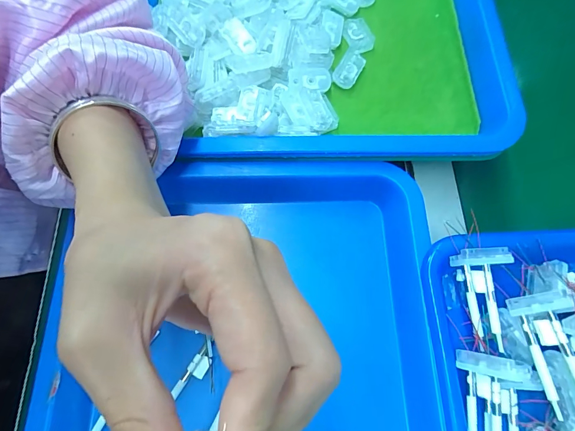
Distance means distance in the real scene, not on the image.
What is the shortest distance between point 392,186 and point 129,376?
0.215m

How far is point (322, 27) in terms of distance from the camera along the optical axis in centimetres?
29.0

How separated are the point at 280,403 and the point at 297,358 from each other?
1.4cm

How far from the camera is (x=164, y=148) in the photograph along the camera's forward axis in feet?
0.738

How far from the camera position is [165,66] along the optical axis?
20.1cm

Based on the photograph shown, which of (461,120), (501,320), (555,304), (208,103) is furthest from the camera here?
(461,120)

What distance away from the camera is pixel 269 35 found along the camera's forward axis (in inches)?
11.47

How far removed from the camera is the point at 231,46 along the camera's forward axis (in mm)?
292

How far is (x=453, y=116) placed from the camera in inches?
11.86

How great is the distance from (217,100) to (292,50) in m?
0.080

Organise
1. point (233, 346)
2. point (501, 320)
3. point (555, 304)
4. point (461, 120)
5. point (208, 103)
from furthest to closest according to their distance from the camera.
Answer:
point (461, 120) → point (208, 103) → point (501, 320) → point (555, 304) → point (233, 346)

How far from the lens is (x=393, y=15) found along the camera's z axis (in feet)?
1.074

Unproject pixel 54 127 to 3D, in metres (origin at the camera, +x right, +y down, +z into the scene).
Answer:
(-0.130, -0.049, 0.184)

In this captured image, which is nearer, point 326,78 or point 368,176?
point 368,176

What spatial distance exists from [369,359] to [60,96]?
0.935ft

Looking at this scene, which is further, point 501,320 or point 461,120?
point 461,120

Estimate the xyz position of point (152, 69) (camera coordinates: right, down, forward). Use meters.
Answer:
(-0.081, -0.087, 0.196)

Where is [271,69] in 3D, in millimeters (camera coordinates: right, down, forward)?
(-14, -129, 289)

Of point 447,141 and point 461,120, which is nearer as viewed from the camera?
point 447,141

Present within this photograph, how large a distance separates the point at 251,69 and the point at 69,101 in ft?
0.483

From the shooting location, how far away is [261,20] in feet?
0.984

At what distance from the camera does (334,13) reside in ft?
1.038

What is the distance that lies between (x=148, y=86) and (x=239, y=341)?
179mm
